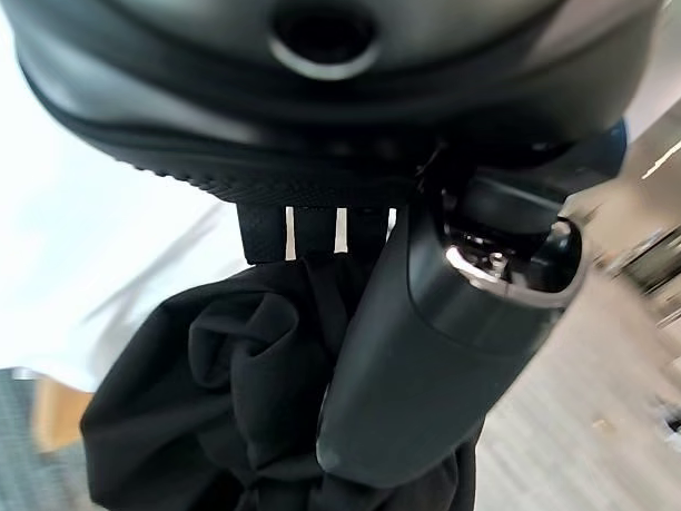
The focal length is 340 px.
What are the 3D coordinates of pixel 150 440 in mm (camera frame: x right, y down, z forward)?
(-56, 55, 100)

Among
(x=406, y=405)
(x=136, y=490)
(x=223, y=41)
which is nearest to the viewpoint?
(x=223, y=41)

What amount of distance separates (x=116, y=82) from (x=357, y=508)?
0.112 meters

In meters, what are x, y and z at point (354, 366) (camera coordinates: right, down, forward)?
(0.003, 0.025, 0.073)

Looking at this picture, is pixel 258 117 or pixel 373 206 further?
pixel 373 206

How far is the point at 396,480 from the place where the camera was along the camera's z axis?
8.9 centimetres

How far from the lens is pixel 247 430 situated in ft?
0.305

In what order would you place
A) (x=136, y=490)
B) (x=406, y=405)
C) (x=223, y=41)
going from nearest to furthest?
(x=223, y=41)
(x=406, y=405)
(x=136, y=490)

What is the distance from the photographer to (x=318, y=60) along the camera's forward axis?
0.046m

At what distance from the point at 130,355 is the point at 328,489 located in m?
0.070

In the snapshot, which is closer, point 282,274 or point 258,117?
point 258,117

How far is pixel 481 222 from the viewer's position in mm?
57

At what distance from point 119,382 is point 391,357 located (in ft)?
0.283

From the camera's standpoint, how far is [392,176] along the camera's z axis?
6.6cm

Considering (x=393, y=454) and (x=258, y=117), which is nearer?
(x=258, y=117)

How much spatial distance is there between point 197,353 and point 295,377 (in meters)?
0.030

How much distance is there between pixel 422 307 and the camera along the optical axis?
0.056 m

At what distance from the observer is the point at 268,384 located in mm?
90

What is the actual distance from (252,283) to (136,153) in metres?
0.049

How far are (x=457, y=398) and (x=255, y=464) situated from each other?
6.5cm

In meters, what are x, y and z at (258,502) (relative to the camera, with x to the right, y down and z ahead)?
(-0.024, 0.072, 0.096)

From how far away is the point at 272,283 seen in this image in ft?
0.335

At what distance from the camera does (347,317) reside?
0.093 m
